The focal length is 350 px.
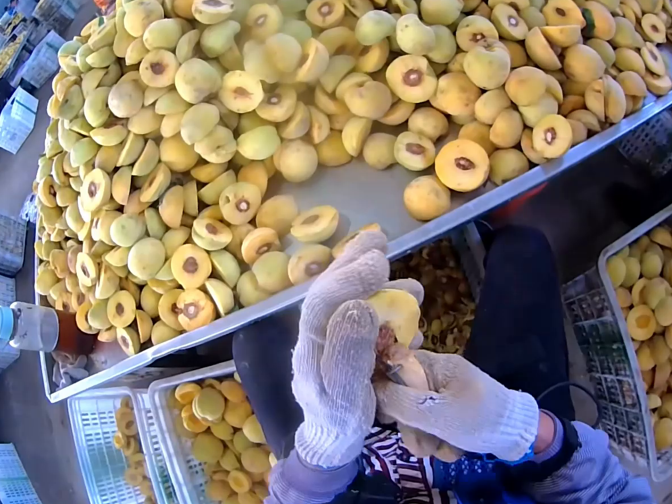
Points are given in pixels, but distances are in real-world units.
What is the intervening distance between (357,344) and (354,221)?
1.164ft

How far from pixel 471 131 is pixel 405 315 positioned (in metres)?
0.38

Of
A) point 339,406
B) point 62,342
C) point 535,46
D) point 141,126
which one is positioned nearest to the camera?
point 339,406

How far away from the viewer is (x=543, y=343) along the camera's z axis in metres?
0.39

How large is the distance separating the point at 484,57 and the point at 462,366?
1.310ft

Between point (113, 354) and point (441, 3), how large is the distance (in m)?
0.89

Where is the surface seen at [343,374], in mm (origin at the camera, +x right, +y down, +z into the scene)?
(5, 72, 199)

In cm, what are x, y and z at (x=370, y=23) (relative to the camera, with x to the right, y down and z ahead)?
(5.5, -32.8, 42.7)

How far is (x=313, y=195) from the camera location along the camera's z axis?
1.867 ft

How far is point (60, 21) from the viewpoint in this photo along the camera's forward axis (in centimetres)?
253.8

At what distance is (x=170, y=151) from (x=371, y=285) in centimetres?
46.2

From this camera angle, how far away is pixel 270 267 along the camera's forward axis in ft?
1.64

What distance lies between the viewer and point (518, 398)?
0.711ft

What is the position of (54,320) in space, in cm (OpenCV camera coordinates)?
(-56.4, 14.3, 52.9)

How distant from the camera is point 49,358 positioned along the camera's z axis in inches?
23.93

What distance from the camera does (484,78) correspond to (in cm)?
42.3

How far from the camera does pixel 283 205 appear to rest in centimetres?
55.6

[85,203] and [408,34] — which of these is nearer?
[408,34]

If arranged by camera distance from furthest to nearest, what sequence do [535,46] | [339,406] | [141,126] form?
[141,126] > [535,46] > [339,406]

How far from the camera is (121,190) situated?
0.50m

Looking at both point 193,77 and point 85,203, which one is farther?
point 85,203

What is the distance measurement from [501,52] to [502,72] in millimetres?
30

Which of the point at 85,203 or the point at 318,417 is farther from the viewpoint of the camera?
the point at 85,203
